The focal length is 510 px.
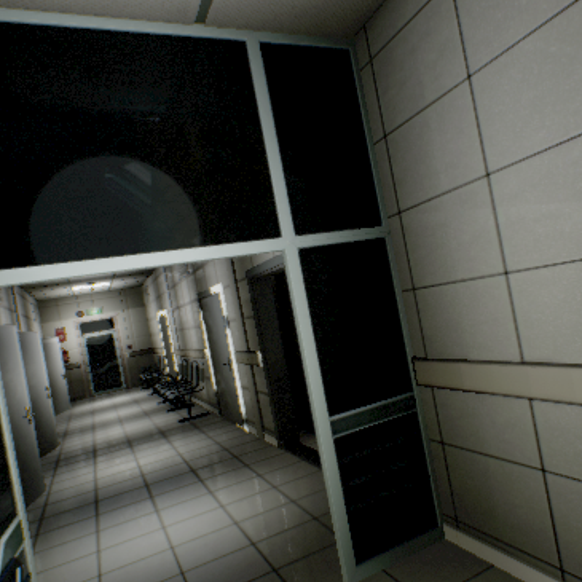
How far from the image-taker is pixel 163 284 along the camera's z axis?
43.8 feet

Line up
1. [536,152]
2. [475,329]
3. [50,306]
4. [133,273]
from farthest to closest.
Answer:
[50,306] → [133,273] → [475,329] → [536,152]

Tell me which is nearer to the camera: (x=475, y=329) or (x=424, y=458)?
(x=475, y=329)

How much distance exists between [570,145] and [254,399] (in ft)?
18.6

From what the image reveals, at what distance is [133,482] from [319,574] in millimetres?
3704

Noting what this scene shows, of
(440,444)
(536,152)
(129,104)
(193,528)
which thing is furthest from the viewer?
(193,528)

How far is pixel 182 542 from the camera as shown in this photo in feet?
13.7

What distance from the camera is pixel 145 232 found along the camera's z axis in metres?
2.79

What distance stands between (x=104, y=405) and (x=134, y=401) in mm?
927

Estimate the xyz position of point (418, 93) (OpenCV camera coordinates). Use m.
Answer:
(0.73, -1.11, 2.77)

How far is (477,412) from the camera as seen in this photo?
2716 millimetres

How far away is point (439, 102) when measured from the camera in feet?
8.58

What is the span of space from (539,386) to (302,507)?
106 inches

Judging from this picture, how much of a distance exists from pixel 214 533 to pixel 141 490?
1960 mm

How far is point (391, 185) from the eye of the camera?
3164 mm

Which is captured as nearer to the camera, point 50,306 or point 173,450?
point 173,450

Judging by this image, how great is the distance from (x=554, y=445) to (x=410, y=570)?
1268mm

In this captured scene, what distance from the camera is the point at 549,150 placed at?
2.01 metres

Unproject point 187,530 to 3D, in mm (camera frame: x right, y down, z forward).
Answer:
(-813, 1974, 4407)

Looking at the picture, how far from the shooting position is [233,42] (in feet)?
10.0

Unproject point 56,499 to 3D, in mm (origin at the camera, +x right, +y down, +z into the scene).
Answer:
(-2575, 2361, 6268)

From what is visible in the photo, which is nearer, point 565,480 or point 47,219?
point 565,480

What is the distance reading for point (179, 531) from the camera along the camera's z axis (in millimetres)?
4414
